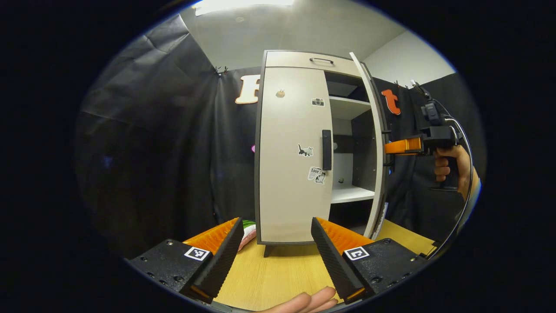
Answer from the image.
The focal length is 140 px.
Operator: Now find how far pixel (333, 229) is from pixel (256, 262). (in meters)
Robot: approximately 0.594 meters
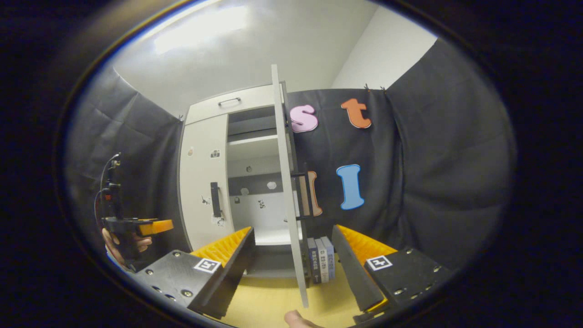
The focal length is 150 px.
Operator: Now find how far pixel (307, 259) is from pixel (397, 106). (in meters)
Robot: approximately 1.251 meters
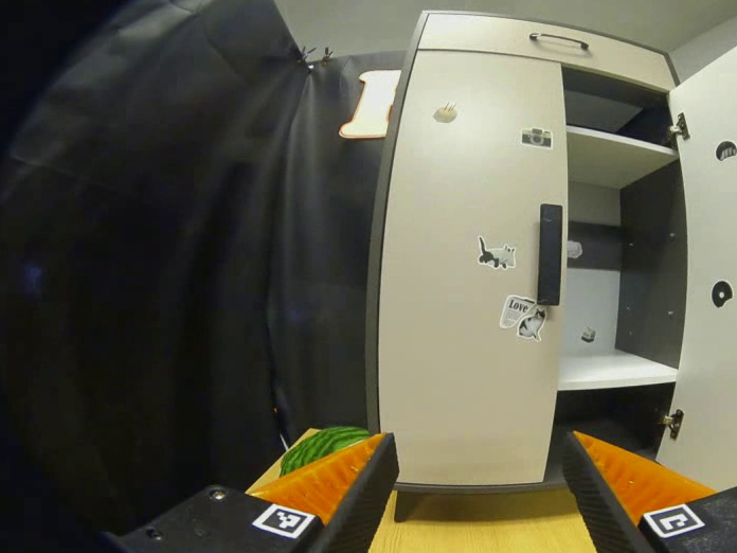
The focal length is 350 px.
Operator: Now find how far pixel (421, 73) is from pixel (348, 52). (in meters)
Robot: approximately 0.742 meters
